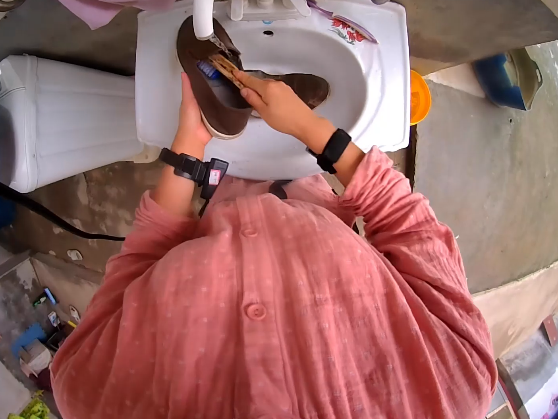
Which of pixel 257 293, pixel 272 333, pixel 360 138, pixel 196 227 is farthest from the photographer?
pixel 360 138

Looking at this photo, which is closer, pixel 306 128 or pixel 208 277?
pixel 208 277

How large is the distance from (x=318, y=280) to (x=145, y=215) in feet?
0.870

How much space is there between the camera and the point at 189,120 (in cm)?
34.4

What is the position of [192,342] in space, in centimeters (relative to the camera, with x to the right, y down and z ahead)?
(-6.2, 10.3, 15.7)

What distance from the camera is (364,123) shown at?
459 millimetres

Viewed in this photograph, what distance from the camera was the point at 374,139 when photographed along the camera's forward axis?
46.9 cm

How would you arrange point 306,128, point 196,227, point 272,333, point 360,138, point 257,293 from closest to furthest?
point 272,333
point 257,293
point 306,128
point 196,227
point 360,138

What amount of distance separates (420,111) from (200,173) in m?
1.103

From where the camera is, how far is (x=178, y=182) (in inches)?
13.60

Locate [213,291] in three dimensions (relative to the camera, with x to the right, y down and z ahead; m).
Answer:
(-0.054, 0.071, 0.195)

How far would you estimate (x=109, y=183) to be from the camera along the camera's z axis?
4.230ft

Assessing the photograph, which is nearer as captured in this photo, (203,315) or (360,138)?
(203,315)

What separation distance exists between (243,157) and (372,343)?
428 millimetres

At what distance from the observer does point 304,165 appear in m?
0.515

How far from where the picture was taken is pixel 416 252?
9.72 inches

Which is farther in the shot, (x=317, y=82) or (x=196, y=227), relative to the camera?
(x=317, y=82)

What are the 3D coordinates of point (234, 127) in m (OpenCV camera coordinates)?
(-0.068, -0.126, 0.357)

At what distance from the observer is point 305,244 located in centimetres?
22.7

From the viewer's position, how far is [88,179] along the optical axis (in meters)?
1.267

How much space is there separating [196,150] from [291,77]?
0.327 m

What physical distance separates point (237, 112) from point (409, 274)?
31.2 cm

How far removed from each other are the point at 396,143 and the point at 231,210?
0.382 metres
